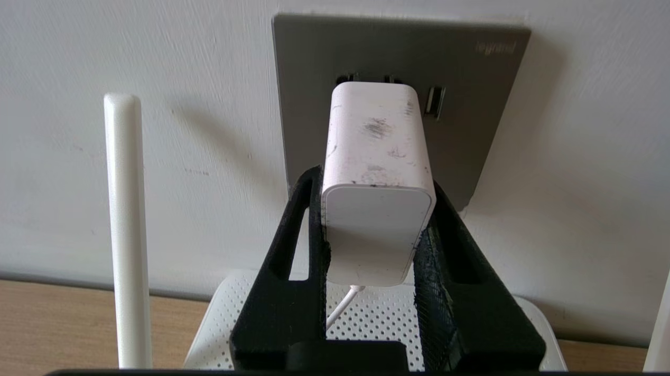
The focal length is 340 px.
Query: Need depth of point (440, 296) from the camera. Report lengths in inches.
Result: 3.1
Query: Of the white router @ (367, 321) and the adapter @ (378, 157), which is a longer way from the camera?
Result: white router
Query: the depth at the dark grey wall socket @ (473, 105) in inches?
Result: 4.8
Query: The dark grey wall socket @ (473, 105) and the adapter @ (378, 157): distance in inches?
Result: 2.0
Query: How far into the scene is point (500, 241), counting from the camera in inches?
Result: 6.5
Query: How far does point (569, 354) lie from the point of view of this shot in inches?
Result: 8.2
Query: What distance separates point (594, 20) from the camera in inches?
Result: 4.2
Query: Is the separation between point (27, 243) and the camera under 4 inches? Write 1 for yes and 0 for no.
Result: 0
